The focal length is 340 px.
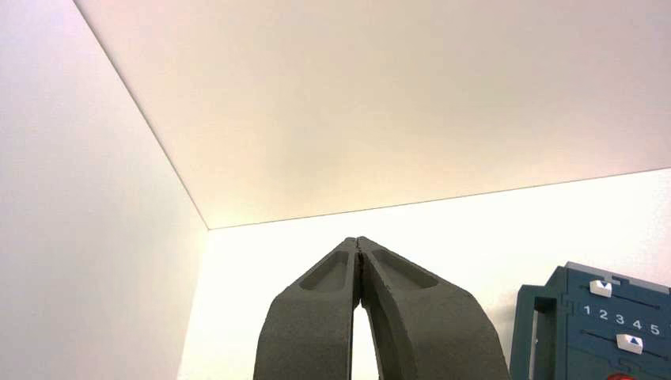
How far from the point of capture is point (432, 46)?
1.436ft

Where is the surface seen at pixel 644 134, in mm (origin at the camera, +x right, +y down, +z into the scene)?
(492, -89, 538)

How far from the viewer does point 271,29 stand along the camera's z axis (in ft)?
1.368

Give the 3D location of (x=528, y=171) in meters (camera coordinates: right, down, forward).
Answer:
(0.332, -0.034, 0.584)

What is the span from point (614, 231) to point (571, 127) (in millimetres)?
177

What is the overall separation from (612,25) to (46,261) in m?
0.696

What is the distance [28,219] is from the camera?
0.320 metres

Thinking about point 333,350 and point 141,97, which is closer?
point 333,350

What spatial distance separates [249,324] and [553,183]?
567mm

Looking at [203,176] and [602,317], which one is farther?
[203,176]

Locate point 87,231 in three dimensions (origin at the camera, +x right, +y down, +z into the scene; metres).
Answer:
(-0.278, 0.045, 0.382)

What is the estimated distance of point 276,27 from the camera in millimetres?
415

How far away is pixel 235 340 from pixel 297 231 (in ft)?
0.668

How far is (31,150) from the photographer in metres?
0.328

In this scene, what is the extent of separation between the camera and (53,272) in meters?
0.338

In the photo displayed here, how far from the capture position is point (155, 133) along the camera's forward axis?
514mm

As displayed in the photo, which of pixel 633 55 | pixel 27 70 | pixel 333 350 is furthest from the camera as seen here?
pixel 633 55

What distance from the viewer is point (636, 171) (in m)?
0.594

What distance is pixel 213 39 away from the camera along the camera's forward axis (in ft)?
1.388

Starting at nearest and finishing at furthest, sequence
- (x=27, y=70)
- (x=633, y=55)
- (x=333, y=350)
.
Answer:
(x=333, y=350), (x=27, y=70), (x=633, y=55)

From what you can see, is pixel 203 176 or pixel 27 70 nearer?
pixel 27 70

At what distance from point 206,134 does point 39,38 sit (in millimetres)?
214

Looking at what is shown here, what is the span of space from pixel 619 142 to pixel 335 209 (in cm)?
47.8
